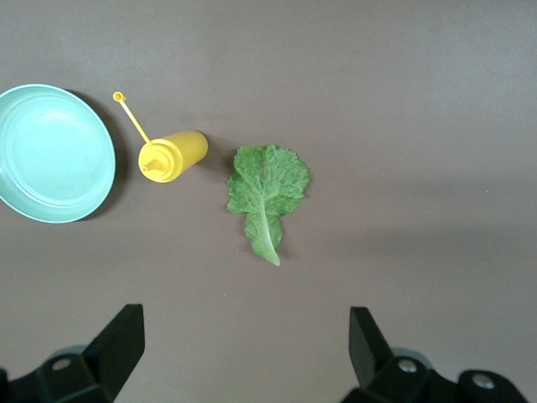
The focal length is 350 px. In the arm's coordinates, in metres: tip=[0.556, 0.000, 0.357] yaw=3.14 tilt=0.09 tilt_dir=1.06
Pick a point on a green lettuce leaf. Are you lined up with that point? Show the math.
Green lettuce leaf: pixel (266, 191)
Where the gripper would land: (273, 183)
Error right in the picture ≈ -0.010 m
Error up in the picture ≈ -0.011 m
Picture right, in the arm's axes = (cos(yaw), sin(yaw)) = (cos(3.14), sin(3.14)) = (-1.000, 0.002)
Picture up, in the arm's axes = (-sin(yaw), cos(yaw)) = (-0.002, -1.000)
Move = error right × picture right + error up × picture up = -0.010 × (-1.000, 0.002) + (-0.011) × (-0.002, -1.000) = (0.010, 0.011) m
New position = tip + move = (0.556, 0.000) + (0.010, 0.011) = (0.566, 0.011) m
Distance to move = √(0.010² + 0.011²) = 0.015 m
Lined up (within 0.02 m)? 0.015 < 0.02, so yes
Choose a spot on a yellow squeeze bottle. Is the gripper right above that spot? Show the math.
Yellow squeeze bottle: pixel (172, 156)
Where the gripper would land: (273, 183)
Error right in the picture ≈ -0.100 m
Error up in the picture ≈ 0.053 m
Picture right, in the arm's axes = (cos(yaw), sin(yaw)) = (cos(3.14), sin(3.14)) = (-1.000, 0.002)
Picture up, in the arm's axes = (-sin(yaw), cos(yaw)) = (-0.002, -1.000)
Move = error right × picture right + error up × picture up = -0.100 × (-1.000, 0.002) + 0.053 × (-0.002, -1.000) = (0.100, -0.053) m
New position = tip + move = (0.556, 0.000) + (0.100, -0.053) = (0.656, -0.053) m
Distance to move = √(0.100² + (-0.053)²) = 0.113 m
Lined up (within 0.02 m)? 0.113 ≥ 0.02, so no
